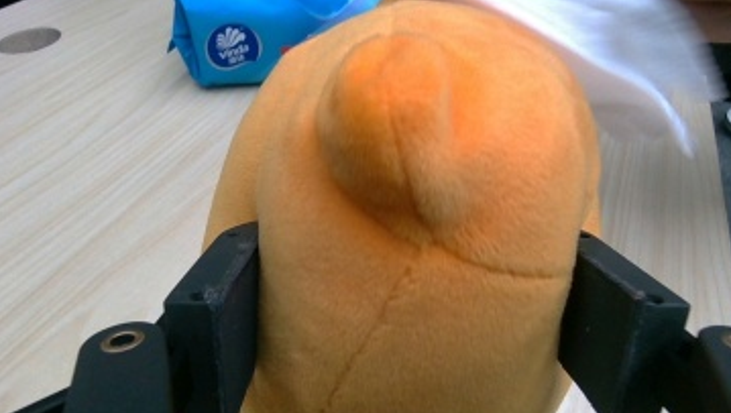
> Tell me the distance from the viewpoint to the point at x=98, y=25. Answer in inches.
About 15.6 in
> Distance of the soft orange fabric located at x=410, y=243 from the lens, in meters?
About 0.069 m
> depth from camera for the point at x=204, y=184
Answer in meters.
About 0.246 m
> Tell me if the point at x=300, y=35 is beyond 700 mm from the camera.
No
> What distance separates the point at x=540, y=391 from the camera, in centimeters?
About 8.1 cm
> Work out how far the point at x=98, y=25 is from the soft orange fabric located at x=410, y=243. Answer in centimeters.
About 44.1 cm
